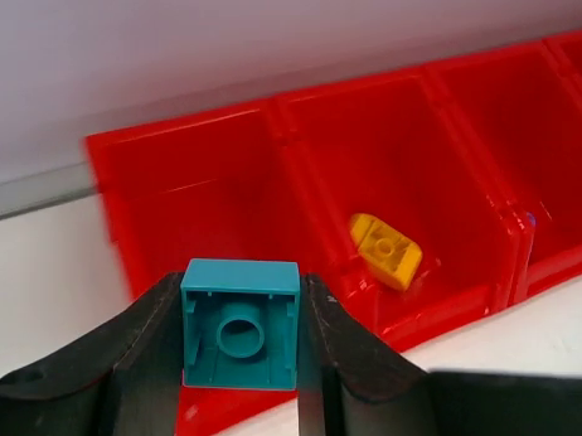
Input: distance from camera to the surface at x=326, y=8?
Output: about 33.8 centimeters
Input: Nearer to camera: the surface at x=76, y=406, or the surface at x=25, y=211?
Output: the surface at x=76, y=406
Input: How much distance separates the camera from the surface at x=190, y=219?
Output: about 34.9 centimeters
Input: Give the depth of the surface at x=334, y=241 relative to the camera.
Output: about 28.4 centimeters
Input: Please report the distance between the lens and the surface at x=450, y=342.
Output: about 36.4 centimeters
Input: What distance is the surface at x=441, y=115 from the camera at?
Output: about 34.6 centimeters
